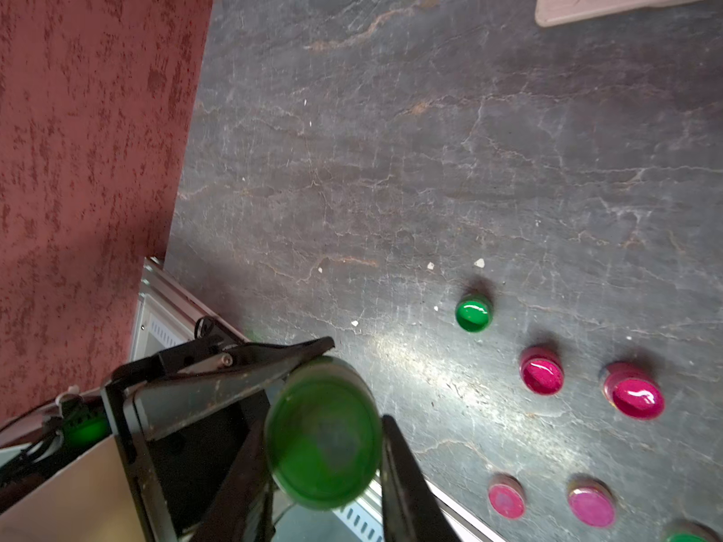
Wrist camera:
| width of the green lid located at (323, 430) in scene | 3.2 centimetres |
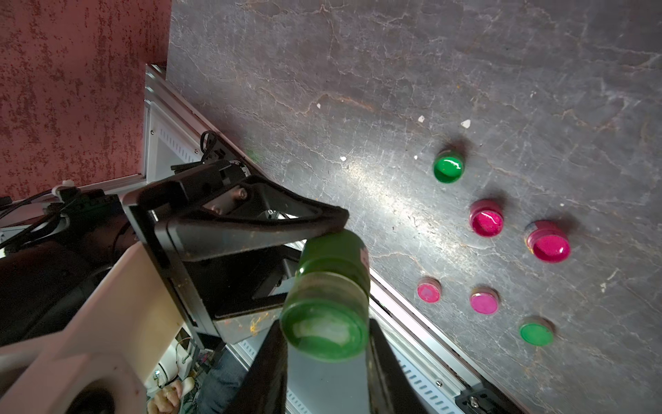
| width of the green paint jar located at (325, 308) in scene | 3.0 centimetres |
